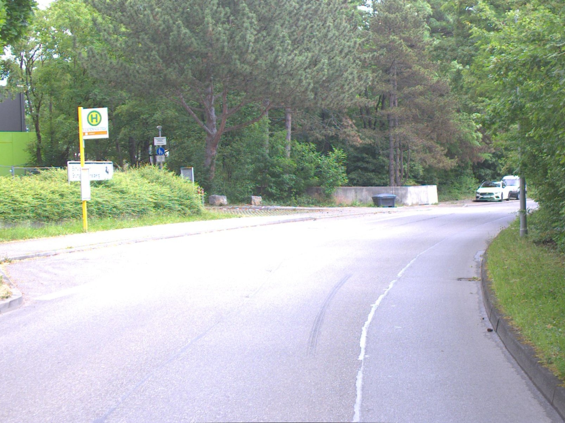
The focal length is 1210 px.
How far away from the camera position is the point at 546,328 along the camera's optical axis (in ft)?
37.0

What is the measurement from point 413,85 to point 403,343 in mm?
59199

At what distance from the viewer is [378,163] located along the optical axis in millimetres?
75369

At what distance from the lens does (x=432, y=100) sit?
2722 inches

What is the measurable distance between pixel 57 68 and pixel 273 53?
23103mm

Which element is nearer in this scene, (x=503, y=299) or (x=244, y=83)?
(x=503, y=299)

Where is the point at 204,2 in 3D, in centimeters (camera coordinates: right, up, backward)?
(-339, 907, -5263)

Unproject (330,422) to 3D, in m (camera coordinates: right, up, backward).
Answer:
(0.32, -1.38, -7.94)

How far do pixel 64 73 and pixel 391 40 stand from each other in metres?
19.8

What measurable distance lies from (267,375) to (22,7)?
20.2 feet

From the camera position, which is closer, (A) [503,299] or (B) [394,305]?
(A) [503,299]

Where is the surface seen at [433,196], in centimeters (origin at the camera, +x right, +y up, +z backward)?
(824, 80, -6614)

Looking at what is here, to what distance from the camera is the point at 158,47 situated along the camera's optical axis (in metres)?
55.0

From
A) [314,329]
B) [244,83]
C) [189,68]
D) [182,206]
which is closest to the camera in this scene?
[314,329]

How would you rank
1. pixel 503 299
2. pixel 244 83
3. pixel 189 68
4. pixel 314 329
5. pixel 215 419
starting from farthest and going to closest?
pixel 244 83 → pixel 189 68 → pixel 503 299 → pixel 314 329 → pixel 215 419

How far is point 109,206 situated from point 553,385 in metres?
28.9

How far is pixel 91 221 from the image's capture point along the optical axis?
3426cm

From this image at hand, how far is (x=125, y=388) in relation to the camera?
9.06 m

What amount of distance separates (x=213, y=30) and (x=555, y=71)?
38042 millimetres

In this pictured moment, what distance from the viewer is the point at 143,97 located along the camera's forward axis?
56545 millimetres

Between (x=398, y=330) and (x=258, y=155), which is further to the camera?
(x=258, y=155)

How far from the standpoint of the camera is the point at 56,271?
65.7ft

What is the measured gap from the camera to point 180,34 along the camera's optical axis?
56715mm
